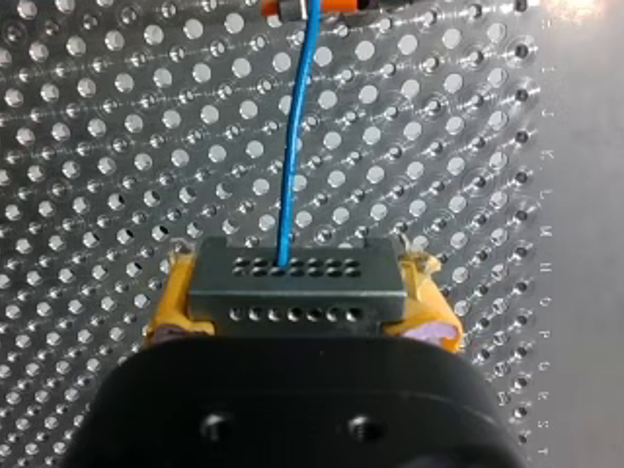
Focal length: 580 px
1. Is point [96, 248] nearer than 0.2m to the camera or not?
No
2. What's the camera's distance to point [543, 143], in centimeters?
28.9cm
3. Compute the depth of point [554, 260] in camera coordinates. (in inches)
12.2in
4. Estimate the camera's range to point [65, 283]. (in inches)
13.2in
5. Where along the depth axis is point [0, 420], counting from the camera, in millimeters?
377mm
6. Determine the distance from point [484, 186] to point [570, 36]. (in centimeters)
7.7cm
